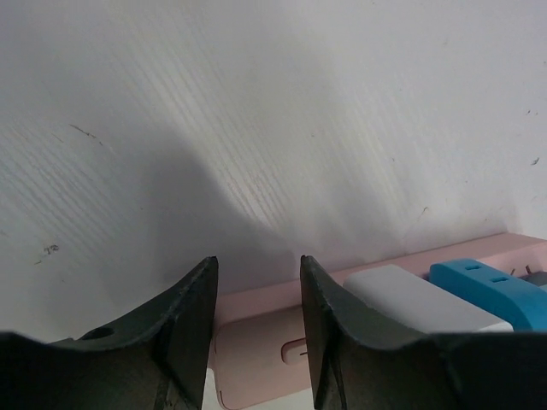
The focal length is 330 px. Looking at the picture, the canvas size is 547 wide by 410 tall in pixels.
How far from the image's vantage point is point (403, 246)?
186 mm

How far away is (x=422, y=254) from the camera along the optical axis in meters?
0.182

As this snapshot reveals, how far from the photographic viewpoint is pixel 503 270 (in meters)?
0.173

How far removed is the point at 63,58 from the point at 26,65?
12 mm

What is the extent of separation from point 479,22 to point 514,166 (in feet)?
0.287

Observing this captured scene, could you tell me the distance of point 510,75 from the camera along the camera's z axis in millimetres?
190

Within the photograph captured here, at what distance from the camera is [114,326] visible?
0.259ft

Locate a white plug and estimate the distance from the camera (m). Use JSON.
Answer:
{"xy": [410, 300], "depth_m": 0.113}

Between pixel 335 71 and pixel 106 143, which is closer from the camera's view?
pixel 106 143

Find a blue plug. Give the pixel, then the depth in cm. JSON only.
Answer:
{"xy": [487, 286], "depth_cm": 12.3}

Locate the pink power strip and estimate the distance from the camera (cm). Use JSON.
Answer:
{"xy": [257, 350], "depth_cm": 13.7}

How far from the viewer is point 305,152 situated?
15.7 centimetres

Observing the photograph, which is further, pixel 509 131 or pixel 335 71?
pixel 509 131

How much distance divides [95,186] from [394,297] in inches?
4.74

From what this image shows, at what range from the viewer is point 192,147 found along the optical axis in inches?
5.51

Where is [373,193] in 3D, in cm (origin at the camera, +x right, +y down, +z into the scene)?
(4.9, -0.7, 17.3)

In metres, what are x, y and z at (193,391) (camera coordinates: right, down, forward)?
(-0.024, 0.052, 0.093)

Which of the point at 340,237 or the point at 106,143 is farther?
the point at 340,237

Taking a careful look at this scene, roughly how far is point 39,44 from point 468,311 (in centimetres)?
17.2

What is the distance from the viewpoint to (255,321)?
0.442ft
